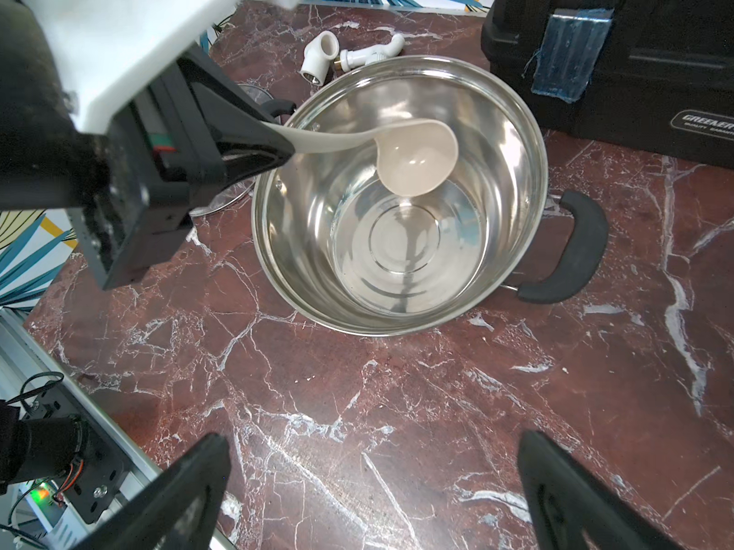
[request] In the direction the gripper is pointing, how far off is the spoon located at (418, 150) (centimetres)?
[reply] 28.8 centimetres.
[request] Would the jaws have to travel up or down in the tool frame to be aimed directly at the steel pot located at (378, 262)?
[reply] Down.
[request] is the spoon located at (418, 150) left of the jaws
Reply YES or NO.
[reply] NO.
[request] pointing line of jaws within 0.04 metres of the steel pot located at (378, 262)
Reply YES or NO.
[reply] NO.
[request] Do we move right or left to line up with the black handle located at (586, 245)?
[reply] Right.
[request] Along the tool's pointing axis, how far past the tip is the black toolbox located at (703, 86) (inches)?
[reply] 8.7 inches.
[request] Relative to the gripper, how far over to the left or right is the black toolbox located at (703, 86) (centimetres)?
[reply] Right: 26.3 centimetres.
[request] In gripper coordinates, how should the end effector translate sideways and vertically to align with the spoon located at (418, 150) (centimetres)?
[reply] Right: 5.0 centimetres and up: 4.7 centimetres.
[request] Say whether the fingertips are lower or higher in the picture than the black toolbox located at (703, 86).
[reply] Lower.
